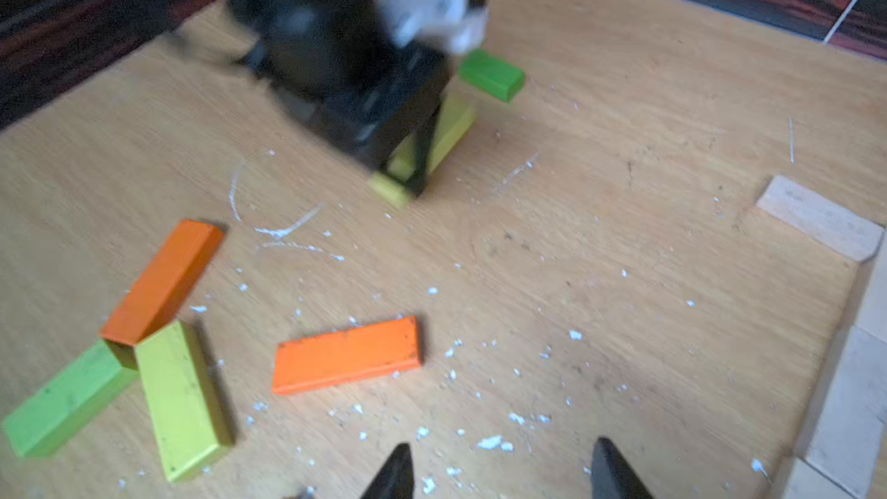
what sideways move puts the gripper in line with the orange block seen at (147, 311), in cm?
Maybe 23.4 centimeters left.
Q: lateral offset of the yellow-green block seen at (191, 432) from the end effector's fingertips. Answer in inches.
Something like 6.8 inches left.
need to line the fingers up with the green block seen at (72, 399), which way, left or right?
Confirmed: left.
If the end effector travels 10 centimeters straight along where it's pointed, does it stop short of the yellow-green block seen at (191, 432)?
No
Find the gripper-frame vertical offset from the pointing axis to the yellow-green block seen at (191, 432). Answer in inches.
Move 3.8 inches down.
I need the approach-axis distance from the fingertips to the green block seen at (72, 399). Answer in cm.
9.9 centimeters from the fingertips.
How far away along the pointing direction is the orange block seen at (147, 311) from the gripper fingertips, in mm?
Close to 142 millimeters.
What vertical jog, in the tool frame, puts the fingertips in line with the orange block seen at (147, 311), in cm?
It's 6.0 centimeters down in the gripper's frame.
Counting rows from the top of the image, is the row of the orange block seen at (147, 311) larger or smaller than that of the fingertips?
The row number is smaller for the orange block seen at (147, 311).
